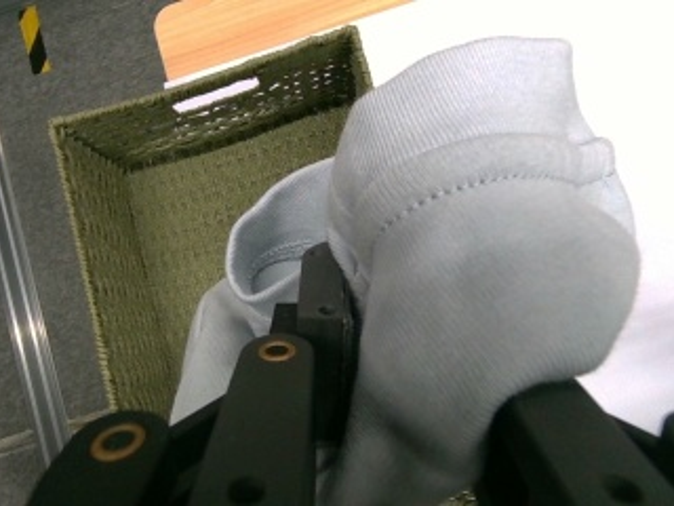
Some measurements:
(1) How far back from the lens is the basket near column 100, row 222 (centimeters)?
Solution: 38.4 centimeters
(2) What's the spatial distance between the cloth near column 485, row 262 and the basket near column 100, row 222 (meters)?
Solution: 0.389 meters
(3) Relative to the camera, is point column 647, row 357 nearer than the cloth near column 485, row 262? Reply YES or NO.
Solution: NO
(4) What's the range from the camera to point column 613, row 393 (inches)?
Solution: 17.1 inches
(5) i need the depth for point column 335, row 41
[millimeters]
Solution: 357 millimeters
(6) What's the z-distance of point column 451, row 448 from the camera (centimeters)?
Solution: 7.0 centimeters
